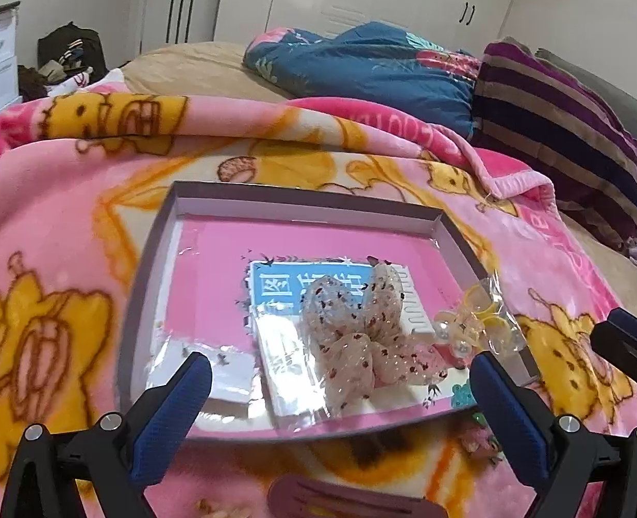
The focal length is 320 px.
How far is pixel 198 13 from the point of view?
2.102 meters

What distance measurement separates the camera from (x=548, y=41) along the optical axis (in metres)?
1.557

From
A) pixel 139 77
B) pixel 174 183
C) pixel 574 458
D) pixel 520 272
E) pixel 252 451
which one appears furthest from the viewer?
pixel 139 77

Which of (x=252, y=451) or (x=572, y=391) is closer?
(x=252, y=451)

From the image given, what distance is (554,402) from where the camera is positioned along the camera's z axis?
22.4 centimetres

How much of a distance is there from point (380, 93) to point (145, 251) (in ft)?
1.777

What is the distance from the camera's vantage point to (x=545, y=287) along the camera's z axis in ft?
1.156

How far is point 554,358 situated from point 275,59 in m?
0.838

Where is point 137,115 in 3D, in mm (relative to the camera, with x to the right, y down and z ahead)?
(-229, -181, 323)

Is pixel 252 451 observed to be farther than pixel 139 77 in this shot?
No

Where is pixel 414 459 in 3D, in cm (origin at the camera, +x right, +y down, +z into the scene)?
(6.3, 13.6, 17.7)

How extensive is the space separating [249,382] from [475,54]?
312.8cm

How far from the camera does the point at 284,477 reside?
14.7cm

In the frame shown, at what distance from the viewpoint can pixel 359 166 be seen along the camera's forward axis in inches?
17.83

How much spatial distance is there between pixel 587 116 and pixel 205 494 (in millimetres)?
885

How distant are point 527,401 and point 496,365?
2.1 centimetres

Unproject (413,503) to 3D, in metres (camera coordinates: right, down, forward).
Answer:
(0.054, 0.145, 0.142)

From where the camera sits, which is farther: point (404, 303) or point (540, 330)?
point (540, 330)

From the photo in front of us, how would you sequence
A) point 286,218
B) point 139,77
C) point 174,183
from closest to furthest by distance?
point 174,183 → point 286,218 → point 139,77

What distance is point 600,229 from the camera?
0.580 metres

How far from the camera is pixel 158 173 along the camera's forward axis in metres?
0.339

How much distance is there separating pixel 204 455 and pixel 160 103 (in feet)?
1.261

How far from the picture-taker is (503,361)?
24.4 centimetres
